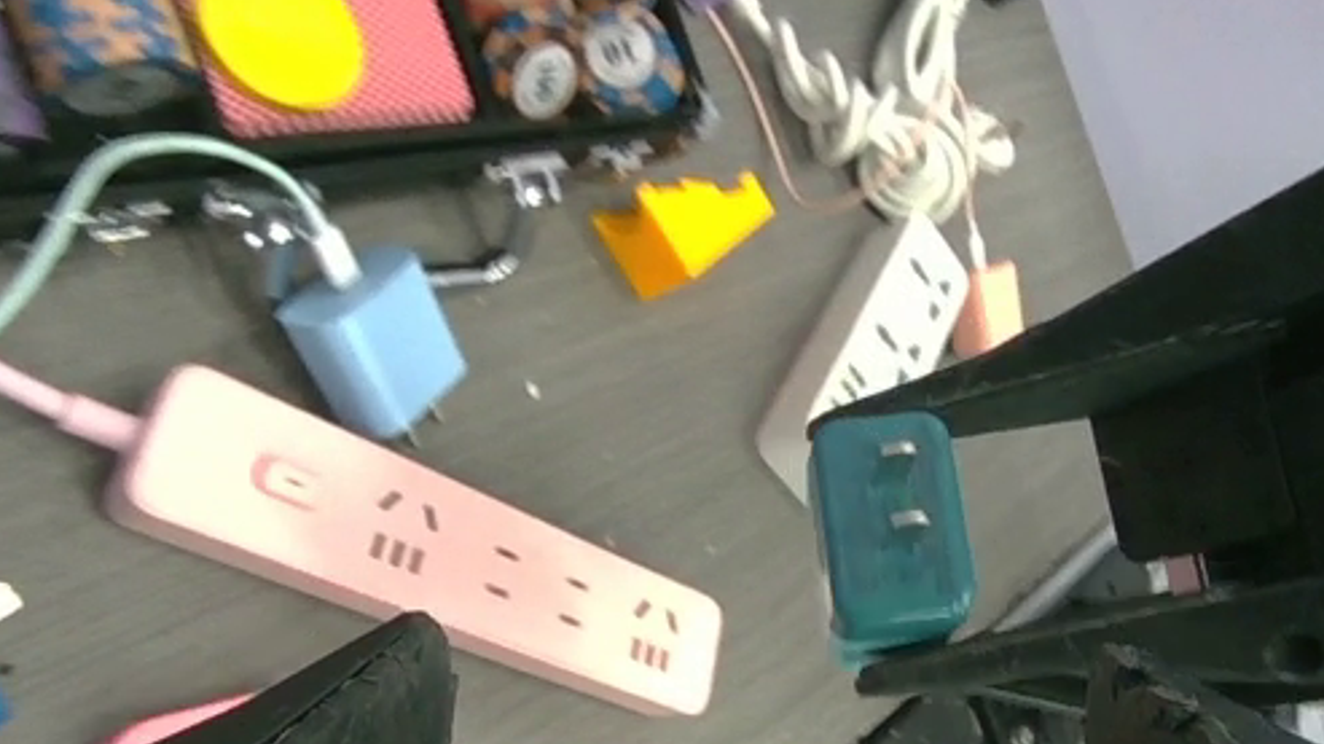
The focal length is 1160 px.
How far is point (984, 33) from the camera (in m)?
0.710
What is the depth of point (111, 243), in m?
0.324
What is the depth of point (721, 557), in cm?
47.4
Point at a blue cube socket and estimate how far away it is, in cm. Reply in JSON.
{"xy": [882, 466], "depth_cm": 21.8}
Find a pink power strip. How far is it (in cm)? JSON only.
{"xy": [251, 484], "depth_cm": 31.4}
